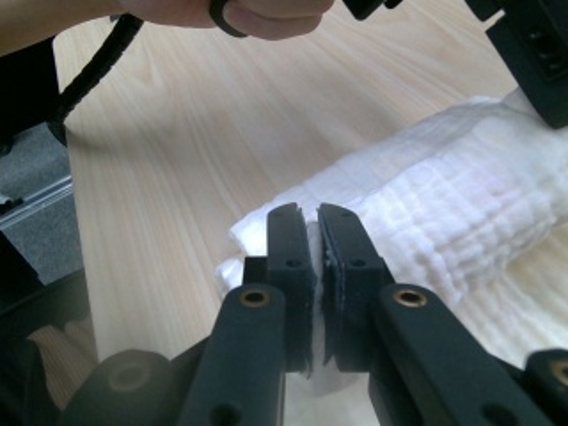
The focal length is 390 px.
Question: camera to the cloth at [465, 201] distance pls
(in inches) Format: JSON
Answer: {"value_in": 4.8}

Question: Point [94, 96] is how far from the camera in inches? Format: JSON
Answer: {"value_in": 11.9}

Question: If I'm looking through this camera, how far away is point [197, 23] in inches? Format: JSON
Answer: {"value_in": 6.8}

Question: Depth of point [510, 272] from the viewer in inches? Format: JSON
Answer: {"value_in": 6.1}

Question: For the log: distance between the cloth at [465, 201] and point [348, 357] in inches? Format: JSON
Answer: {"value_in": 2.8}

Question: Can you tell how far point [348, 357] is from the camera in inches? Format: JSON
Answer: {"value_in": 3.1}

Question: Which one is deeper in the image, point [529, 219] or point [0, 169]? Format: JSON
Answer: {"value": "point [0, 169]"}

